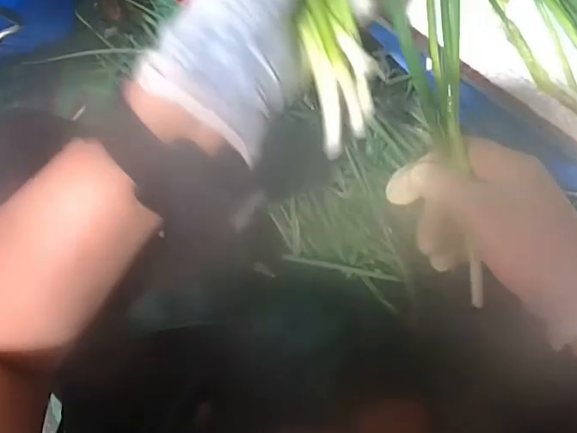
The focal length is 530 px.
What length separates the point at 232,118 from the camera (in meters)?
0.22

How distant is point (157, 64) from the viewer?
0.21 m

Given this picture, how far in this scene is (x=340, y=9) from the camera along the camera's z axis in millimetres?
229

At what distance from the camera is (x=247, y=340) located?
1.171 ft

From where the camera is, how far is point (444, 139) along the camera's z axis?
0.862ft
